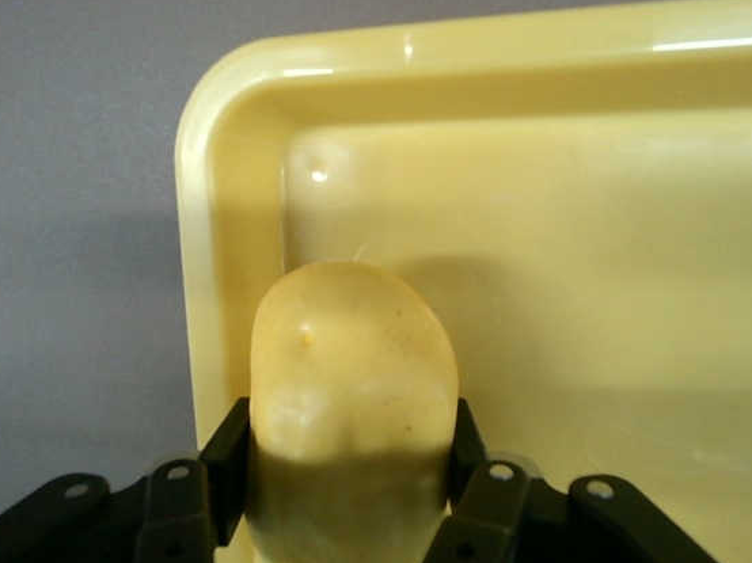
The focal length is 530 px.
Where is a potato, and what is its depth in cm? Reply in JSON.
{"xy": [352, 385], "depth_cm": 11.7}
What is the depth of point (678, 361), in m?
0.17
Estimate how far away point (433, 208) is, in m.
0.18
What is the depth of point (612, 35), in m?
0.14
